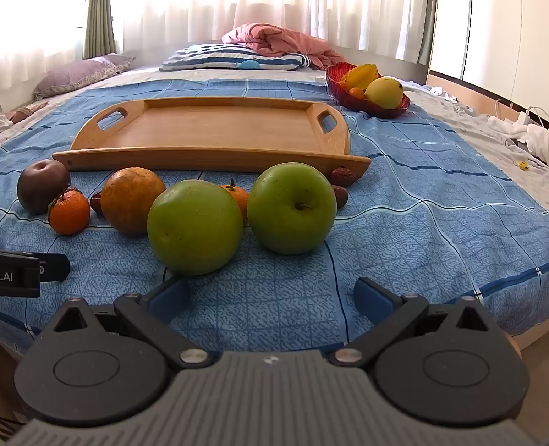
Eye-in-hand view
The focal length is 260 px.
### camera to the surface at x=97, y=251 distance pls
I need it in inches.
Estimated at 6.3 inches.

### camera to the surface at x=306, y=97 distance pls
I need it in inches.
Estimated at 22.2 inches.

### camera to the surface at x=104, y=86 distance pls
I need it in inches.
Estimated at 33.3 inches.

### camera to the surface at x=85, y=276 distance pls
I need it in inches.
Estimated at 5.6 inches.

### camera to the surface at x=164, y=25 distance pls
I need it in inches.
Estimated at 50.7 inches.

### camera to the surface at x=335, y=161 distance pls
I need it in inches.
Estimated at 10.0 inches.

